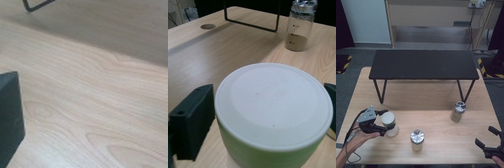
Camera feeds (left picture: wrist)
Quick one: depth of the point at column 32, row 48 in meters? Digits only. 0.534
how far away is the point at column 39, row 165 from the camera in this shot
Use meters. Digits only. 0.308
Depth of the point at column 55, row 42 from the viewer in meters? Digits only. 0.536
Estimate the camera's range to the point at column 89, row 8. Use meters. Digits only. 0.637
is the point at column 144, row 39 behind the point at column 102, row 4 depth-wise no
